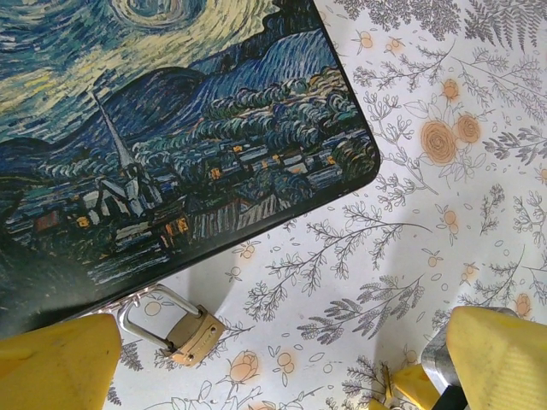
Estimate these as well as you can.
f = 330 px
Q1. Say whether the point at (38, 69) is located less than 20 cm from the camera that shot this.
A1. Yes

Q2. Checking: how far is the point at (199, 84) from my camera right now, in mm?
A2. Depth: 129 mm.

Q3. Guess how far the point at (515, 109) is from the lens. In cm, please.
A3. Estimated at 32.8 cm.

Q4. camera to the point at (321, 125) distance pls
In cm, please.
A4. About 14.5 cm.

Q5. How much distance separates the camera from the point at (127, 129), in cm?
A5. Somewhere near 11.8 cm.

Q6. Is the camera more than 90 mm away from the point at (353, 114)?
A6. Yes

